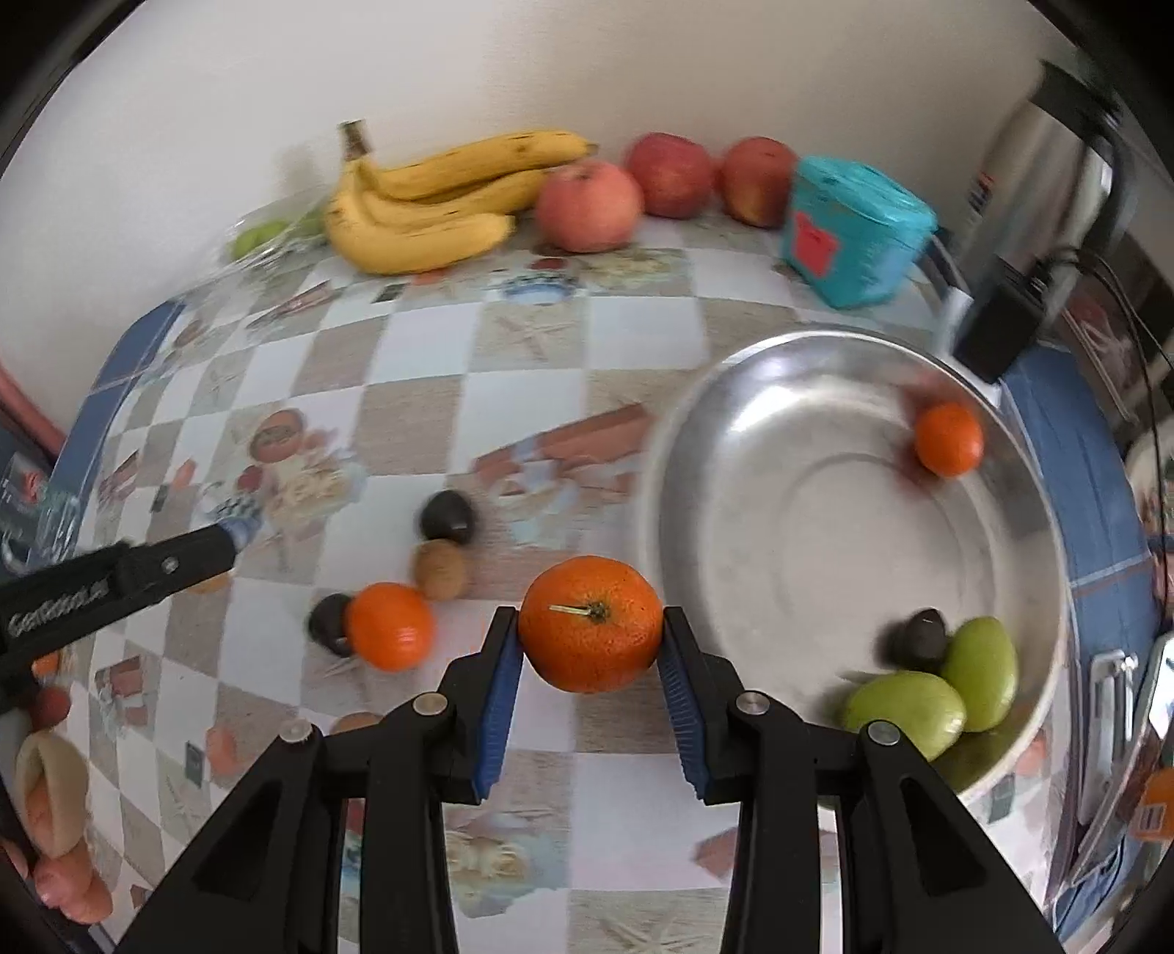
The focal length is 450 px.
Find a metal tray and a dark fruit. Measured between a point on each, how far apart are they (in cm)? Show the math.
Metal tray: pixel (792, 521), depth ≈ 19.0 cm
Dark fruit: pixel (446, 518), depth ≈ 18.3 cm
Offset across the image ≈ 15.2 cm
Depth offset = 19.0 − 18.3 = 0.7 cm
Straight-line distance = √(offset across the image² + depth offset²) = √(15.2² + 0.7²) = 15.2 cm
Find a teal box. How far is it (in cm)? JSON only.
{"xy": [853, 236], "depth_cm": 19.5}
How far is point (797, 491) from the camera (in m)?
0.195
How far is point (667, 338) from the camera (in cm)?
23.8
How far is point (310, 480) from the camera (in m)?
0.221
